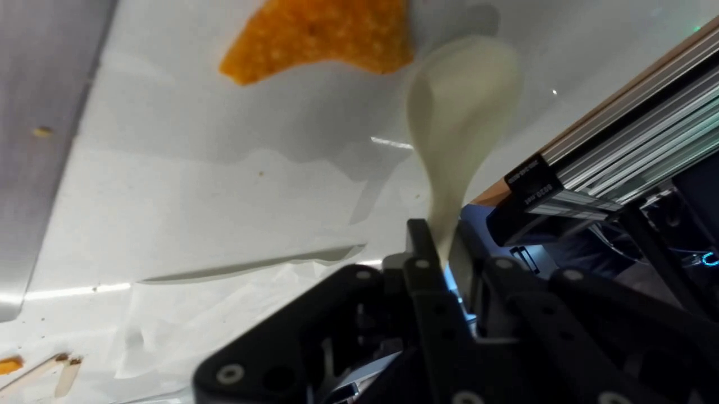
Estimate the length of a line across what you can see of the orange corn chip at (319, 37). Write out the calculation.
Physical span ≈ 4.6 cm
Edge pixels: (231, 44), (410, 30)
Apparent span = √((410 − 231)² + (44 − 30)²) = 180 px
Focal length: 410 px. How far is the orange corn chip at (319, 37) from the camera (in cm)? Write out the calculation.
Depth = focal length × physical span ÷ apparent span = 410 × 4.6 ÷ 180 = 10.5 cm
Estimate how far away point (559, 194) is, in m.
0.34
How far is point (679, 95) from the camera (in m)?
0.29
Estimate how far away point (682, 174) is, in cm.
50.0
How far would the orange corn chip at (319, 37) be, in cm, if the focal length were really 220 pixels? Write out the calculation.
Depth = focal length × physical span ÷ apparent span = 220 × 4.6 ÷ 180 = 5.6 cm
